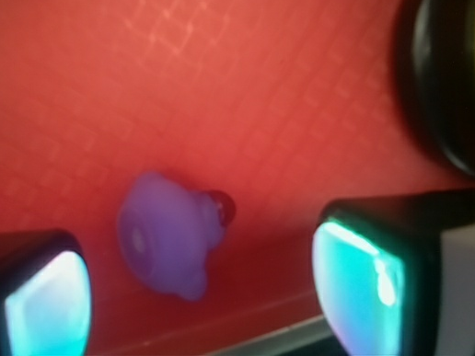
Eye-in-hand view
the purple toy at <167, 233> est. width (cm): 2.7
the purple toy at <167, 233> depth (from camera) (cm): 7.4
